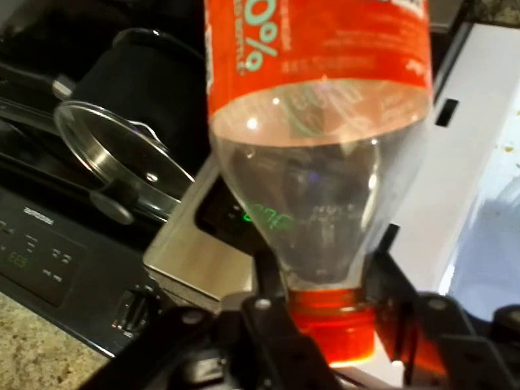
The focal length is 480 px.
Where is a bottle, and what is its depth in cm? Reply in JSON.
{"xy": [318, 81], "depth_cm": 13.6}
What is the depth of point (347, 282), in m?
0.155
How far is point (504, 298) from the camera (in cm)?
52.0
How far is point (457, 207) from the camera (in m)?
0.273
